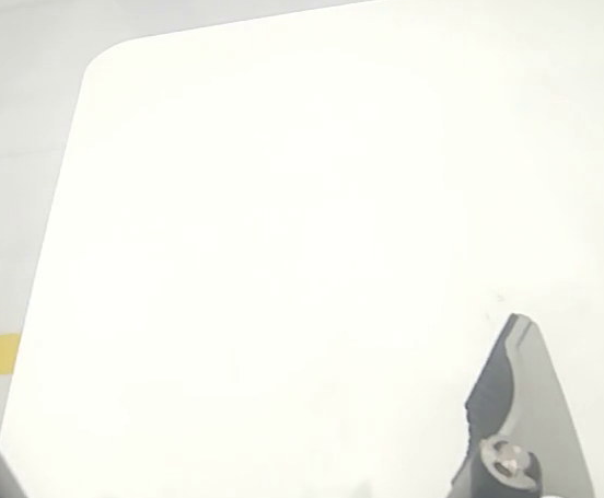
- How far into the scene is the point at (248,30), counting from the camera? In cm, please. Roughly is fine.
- It's about 53 centimetres away.
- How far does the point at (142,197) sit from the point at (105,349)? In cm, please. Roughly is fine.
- Close to 13 centimetres.
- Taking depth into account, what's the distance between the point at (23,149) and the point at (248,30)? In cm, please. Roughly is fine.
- ~132 centimetres
